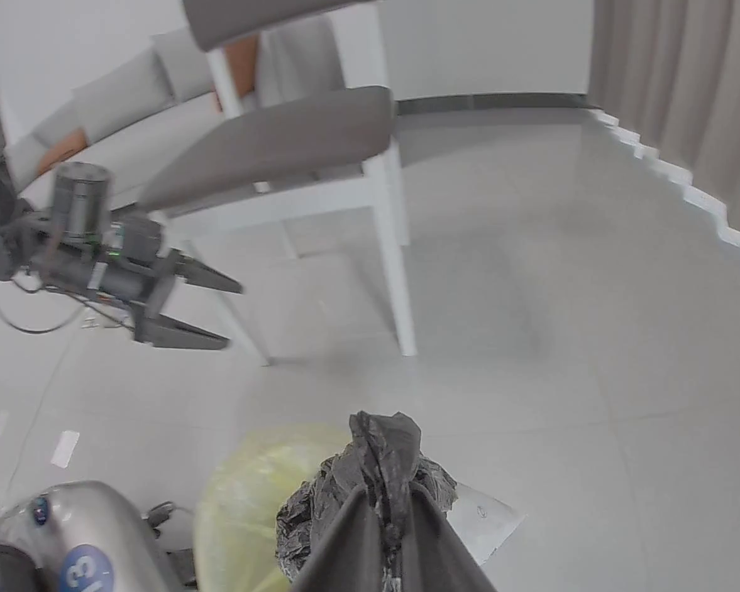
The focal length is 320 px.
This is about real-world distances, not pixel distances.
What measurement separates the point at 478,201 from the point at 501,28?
1.08 m

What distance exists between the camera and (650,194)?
981 mm

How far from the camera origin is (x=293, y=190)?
0.42 meters

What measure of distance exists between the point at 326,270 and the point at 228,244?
20.90 inches

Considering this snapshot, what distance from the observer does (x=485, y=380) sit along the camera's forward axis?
61.5cm

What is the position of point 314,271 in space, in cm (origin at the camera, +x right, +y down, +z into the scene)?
(-17.1, -7.5, 99.2)

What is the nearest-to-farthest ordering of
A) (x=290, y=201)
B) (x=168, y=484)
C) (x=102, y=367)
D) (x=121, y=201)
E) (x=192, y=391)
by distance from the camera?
(x=290, y=201)
(x=168, y=484)
(x=192, y=391)
(x=102, y=367)
(x=121, y=201)

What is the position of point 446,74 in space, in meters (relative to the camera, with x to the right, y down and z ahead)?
(0.403, -1.209, 1.559)

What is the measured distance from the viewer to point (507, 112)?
1.74 m

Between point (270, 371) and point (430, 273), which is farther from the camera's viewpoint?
point (430, 273)

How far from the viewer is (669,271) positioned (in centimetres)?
69.8

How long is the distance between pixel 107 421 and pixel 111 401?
0.07 metres

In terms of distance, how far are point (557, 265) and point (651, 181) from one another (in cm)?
80.9

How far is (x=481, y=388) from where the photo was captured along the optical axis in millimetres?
604

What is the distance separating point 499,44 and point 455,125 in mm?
526

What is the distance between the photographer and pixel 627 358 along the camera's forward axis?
563mm

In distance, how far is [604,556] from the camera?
333 mm

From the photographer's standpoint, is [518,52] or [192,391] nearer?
[192,391]

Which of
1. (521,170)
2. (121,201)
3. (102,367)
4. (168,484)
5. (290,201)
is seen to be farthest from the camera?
(121,201)

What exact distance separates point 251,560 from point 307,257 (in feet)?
2.93

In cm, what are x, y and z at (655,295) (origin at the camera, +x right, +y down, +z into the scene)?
(72.5, -1.3, 65.6)

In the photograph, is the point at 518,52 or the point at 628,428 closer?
the point at 628,428

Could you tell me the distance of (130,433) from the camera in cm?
67.6
